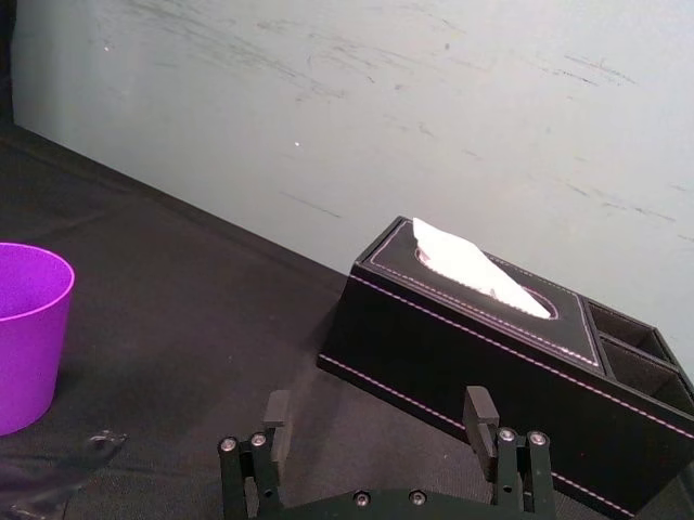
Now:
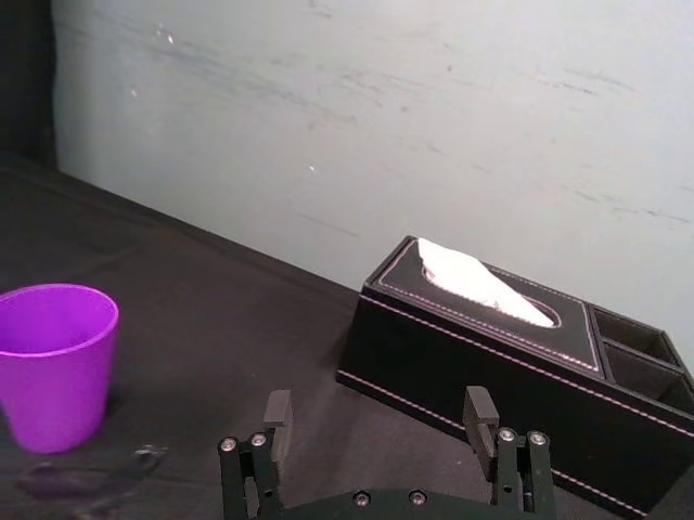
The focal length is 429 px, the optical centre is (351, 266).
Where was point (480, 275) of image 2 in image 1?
[477, 261]
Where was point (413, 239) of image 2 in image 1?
[405, 220]
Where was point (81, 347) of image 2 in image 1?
[28, 315]
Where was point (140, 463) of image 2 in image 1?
[95, 451]
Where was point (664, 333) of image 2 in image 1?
[656, 329]
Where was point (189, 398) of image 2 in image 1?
[155, 378]
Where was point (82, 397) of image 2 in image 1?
[28, 373]
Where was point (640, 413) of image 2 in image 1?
[639, 412]
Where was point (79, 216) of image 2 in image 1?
[39, 175]
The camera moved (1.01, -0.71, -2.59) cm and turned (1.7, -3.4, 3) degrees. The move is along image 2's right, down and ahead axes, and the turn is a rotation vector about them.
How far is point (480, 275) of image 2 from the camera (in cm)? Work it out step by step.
In image 1: (477, 261)
Lens distortion: small
Corrected for the turn = (477, 261) rotated by (-1.7, 3.4, -3) degrees = (505, 266)
Disparity in x = 505 − 480 = 25 px
Pixels from centre = 505 − 351 = 154 px
Depth = (focal length × move right − pixels from centre × move ahead) ÷ disparity = (429 × 1.01 − 154 × (-2.59)) ÷ 25 = (433.29 − (-398.86)) ÷ 25 = 832.15 ÷ 25 = 33.3 cm
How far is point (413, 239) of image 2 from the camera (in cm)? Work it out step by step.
In image 1: (405, 220)
Lens distortion: small
Corrected for the turn = (405, 220) rotated by (-1.7, 3.4, -3) degrees = (429, 229)
Disparity in x = 429 − 413 = 16 px
Pixels from centre = 429 − 351 = 78 px
Depth = (focal length × move right − pixels from centre × move ahead) ÷ disparity = (429 × 1.01 − 78 × (-2.59)) ÷ 16 = (433.29 − (-202.02)) ÷ 16 = 635.31 ÷ 16 = 39.7 cm
